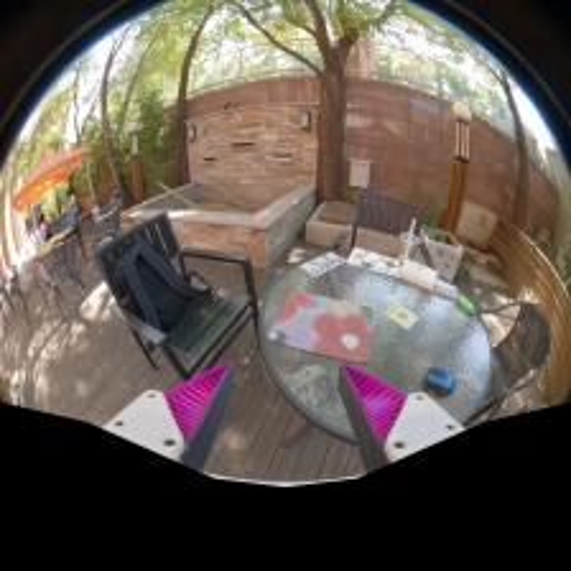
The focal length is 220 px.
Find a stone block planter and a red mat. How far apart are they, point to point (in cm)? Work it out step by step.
Stone block planter: pixel (238, 217), depth ≈ 204.5 cm
Red mat: pixel (327, 325), depth ≈ 58.0 cm
Offset in the image plane ≈ 93.8 cm
Depth offset = 204.5 − 58.0 = 146.5 cm
Straight-line distance = √(offset in the image plane² + depth offset²) = √(93.8² + 146.5²) = 174.0 cm
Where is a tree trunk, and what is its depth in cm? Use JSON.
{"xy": [332, 115], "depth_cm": 241.9}
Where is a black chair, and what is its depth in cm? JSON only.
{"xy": [210, 335], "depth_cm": 93.8}
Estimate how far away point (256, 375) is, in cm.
122.3
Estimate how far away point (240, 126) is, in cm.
290.7
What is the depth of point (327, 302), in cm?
65.5
